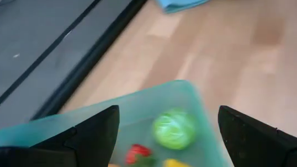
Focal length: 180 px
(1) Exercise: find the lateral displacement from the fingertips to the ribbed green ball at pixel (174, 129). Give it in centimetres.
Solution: 1.3 cm right.
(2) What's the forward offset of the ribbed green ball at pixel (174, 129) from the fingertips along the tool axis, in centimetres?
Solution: Approx. 8.0 cm.
